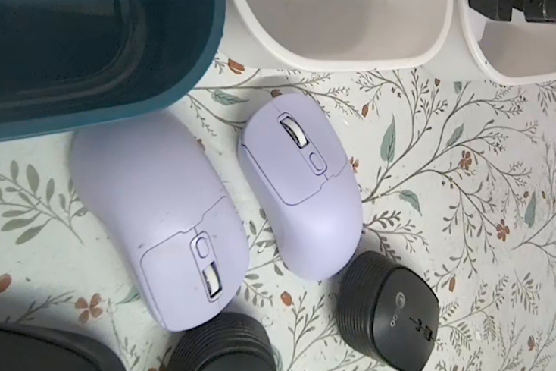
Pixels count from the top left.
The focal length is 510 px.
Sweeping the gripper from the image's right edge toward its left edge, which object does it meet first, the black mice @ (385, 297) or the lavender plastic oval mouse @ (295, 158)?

the black mice

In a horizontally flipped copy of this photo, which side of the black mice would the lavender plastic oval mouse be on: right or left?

right

